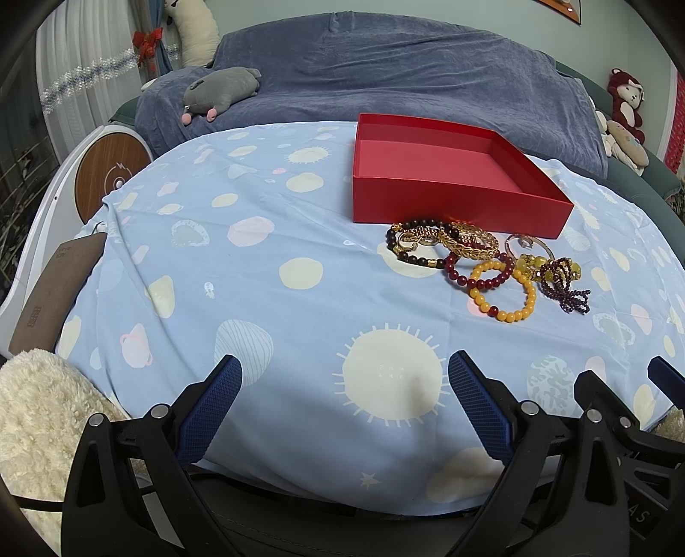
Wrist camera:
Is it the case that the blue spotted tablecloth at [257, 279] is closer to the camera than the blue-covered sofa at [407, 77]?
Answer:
yes
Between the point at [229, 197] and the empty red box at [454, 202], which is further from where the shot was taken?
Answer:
point at [229, 197]
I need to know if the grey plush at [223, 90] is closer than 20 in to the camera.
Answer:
no
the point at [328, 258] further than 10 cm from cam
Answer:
yes
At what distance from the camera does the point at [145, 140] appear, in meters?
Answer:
0.821
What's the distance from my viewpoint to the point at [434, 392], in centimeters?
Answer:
13.8
